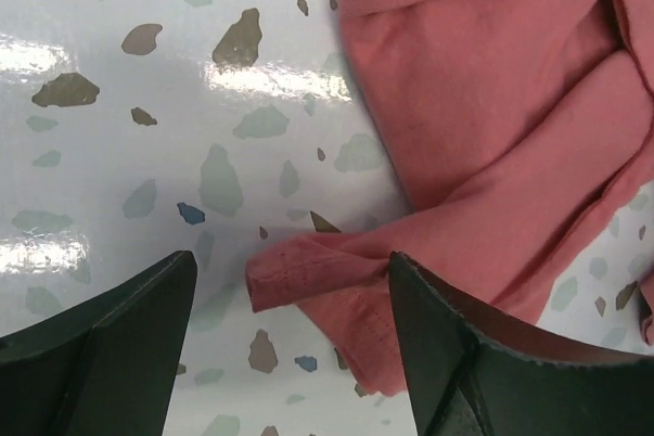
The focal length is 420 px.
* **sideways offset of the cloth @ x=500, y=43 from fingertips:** 7.8 cm right
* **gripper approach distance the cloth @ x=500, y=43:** 6.3 cm
